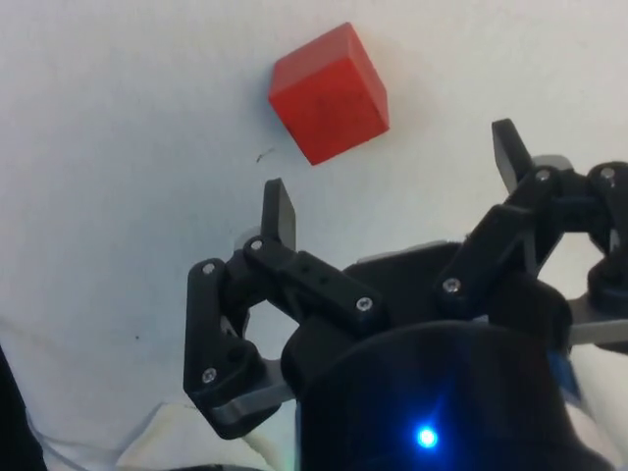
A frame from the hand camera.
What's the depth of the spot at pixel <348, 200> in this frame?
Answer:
around 16.4 inches
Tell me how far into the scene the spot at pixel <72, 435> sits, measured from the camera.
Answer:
around 23.9 inches
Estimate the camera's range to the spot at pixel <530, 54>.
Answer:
around 13.7 inches
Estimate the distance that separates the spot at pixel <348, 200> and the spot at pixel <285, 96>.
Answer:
around 4.6 inches
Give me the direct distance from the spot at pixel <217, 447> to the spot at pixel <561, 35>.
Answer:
around 18.6 inches
